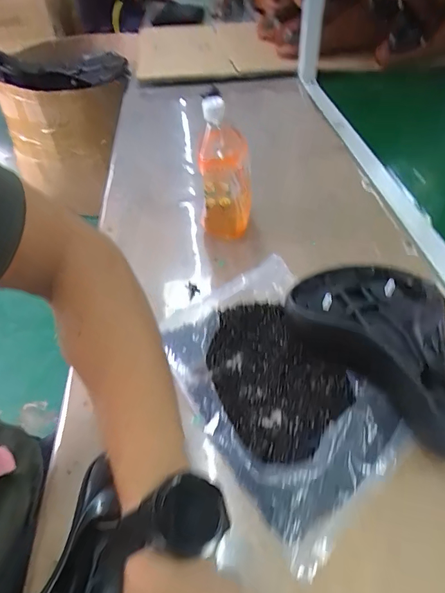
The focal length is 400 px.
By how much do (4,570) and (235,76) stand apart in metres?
1.18

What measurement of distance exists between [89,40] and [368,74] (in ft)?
4.61

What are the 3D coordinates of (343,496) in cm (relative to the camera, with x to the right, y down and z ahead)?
(11.0, 18.2, 36.3)

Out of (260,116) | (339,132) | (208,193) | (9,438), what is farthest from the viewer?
(260,116)

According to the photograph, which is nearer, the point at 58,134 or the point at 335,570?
the point at 335,570

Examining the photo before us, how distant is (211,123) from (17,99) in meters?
1.30

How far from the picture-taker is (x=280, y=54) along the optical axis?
1.19 m

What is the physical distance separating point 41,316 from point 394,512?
1.32m

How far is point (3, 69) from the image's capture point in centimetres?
142.5

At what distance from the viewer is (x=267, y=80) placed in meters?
1.04

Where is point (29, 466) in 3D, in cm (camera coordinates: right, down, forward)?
(-23.1, 20.4, 47.9)

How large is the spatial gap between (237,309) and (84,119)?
4.064ft

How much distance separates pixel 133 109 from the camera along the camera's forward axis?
112.2 centimetres

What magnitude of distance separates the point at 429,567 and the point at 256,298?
1.079 feet

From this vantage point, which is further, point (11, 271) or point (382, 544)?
point (382, 544)

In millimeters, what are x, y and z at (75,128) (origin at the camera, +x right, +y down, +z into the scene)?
(-536, -613, 1454)

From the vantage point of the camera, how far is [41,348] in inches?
54.51

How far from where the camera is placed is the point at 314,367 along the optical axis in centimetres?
46.6

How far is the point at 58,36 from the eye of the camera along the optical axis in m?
2.01

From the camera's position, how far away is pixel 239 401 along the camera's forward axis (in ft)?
1.45

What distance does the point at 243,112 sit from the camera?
1117 millimetres

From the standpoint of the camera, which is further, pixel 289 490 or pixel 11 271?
pixel 289 490

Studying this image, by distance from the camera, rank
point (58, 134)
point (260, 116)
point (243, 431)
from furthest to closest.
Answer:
point (58, 134)
point (260, 116)
point (243, 431)
